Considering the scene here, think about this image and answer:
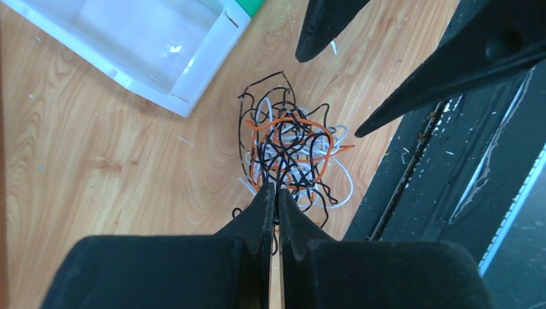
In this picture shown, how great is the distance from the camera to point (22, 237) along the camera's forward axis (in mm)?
331

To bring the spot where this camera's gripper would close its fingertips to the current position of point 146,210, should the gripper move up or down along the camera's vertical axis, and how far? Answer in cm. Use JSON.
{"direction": "down", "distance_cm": 4.3}

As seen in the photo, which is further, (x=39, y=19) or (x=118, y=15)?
(x=118, y=15)

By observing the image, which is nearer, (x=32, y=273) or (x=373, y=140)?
(x=373, y=140)

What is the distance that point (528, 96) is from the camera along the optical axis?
0.301 m

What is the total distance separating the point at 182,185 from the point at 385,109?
259 mm

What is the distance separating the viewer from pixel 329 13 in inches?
5.31

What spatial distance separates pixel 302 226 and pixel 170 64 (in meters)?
0.281

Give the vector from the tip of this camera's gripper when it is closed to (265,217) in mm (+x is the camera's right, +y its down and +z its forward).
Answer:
(-4, 3, -50)

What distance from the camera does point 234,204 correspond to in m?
0.322

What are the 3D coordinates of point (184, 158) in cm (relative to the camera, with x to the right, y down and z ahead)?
(-10.7, 0.1, 31.9)

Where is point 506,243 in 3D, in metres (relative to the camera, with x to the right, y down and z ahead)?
(0.263, 0.099, 0.316)

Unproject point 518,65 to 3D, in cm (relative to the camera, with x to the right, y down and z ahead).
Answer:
(7.4, -2.8, 8.5)

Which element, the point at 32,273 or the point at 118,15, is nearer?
the point at 118,15

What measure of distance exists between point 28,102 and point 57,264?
19.6cm

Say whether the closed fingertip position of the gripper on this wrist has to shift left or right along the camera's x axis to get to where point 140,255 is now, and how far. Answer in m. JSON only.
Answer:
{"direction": "left", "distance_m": 0.016}

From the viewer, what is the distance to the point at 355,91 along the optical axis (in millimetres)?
307

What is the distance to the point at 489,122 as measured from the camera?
0.306 metres

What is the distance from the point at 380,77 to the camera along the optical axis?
0.306 m

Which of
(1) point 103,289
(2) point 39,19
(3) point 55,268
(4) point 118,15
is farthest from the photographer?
(3) point 55,268

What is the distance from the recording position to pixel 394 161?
1.063ft

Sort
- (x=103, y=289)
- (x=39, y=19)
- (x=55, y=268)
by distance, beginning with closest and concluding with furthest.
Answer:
(x=103, y=289)
(x=39, y=19)
(x=55, y=268)

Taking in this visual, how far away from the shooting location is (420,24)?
11.79 inches

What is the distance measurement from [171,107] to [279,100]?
0.374 feet

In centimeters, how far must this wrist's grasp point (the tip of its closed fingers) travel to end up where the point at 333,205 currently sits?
18.7

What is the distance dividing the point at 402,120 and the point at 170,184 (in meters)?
0.279

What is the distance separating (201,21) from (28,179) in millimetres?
275
